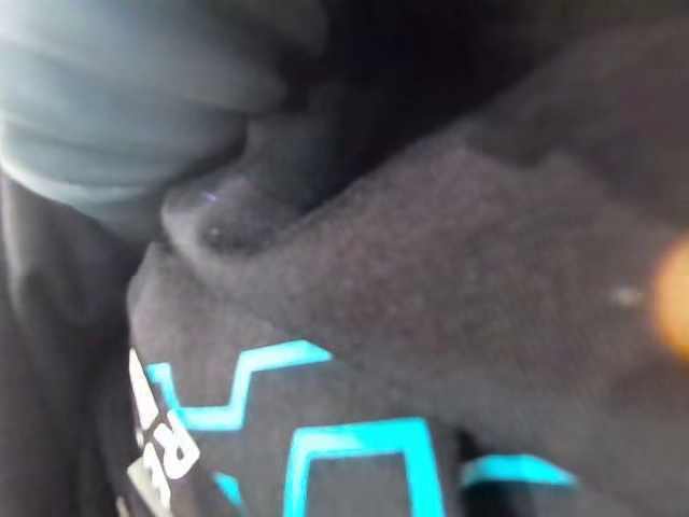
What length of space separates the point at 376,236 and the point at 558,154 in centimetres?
3.6

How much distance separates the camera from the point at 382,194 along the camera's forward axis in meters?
0.070

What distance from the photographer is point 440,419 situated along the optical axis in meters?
0.063

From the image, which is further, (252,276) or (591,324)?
(252,276)

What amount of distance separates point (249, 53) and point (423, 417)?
0.085m

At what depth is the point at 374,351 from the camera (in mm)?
67

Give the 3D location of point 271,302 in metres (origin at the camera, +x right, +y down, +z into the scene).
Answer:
(-0.012, 0.006, 0.075)

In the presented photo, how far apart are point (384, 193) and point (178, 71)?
0.058 metres

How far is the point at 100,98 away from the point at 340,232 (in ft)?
0.235

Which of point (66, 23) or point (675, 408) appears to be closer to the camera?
point (675, 408)

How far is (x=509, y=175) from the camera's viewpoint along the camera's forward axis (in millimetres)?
61

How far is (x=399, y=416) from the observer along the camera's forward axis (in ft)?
0.213

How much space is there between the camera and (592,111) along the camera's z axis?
6.1 cm

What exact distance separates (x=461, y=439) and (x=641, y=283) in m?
0.038

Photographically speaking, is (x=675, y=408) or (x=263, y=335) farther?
(x=263, y=335)

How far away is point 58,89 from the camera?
85 millimetres

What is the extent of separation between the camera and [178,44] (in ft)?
0.248

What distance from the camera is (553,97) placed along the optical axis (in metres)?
0.065

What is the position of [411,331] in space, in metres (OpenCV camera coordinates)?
(0.016, 0.011, 0.063)

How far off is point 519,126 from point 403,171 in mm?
24

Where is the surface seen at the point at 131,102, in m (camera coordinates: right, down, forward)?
(-0.050, -0.044, 0.086)
